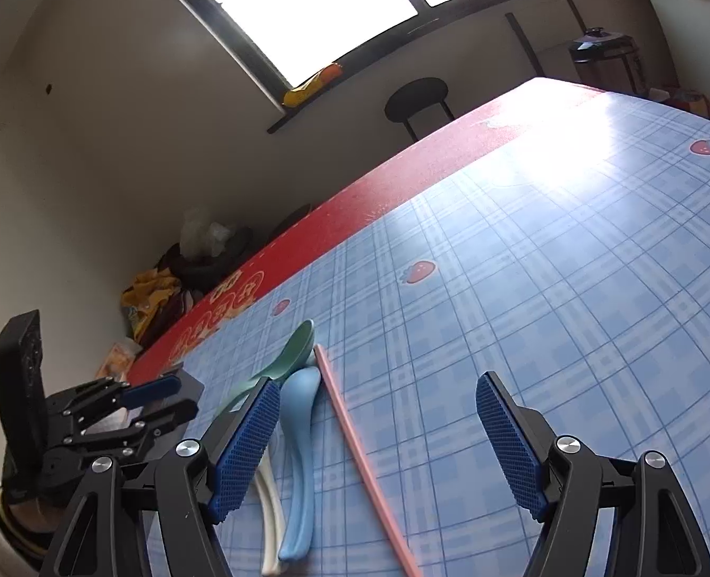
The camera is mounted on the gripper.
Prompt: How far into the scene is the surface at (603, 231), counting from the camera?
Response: About 6.0 inches.

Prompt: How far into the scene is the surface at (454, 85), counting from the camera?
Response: About 39.5 inches.

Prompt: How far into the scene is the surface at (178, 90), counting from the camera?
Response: About 39.0 inches.

